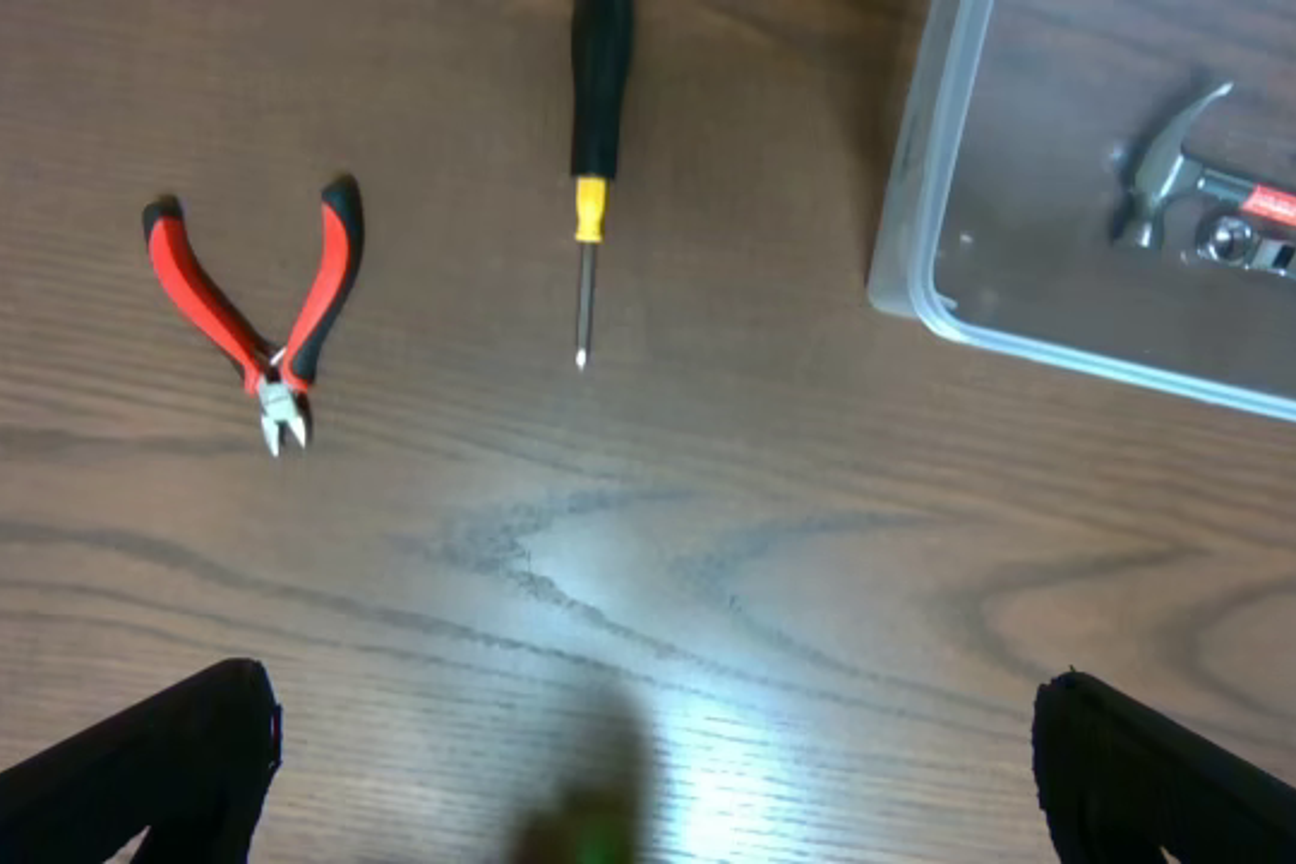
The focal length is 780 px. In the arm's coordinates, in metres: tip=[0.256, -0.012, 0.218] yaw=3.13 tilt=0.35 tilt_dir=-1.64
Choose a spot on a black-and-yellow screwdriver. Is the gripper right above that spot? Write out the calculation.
Black-and-yellow screwdriver: at (586, 178)
Where the gripper would land: (645, 457)
Offset right in the picture ≈ -0.023 m
Offset up in the picture ≈ 0.110 m
Picture right, in the arm's axes = (cos(yaw), sin(yaw)) = (cos(3.13), sin(3.13)) = (-1.000, 0.012)
Picture up, in the arm's axes = (-sin(yaw), cos(yaw)) = (-0.012, -1.000)
Move = offset right * picture right + offset up * picture up = -0.023 * (-1.000, 0.012) + 0.110 * (-0.012, -1.000) = (0.022, -0.110) m
Target = tip + move = (0.256, -0.012) + (0.022, -0.110) = (0.278, -0.122) m
Length of the move = sqrt(0.022^2 + (-0.110)^2) = 0.112 m
Lined up (within 0.02 m)? 0.112 >= 0.02, so no
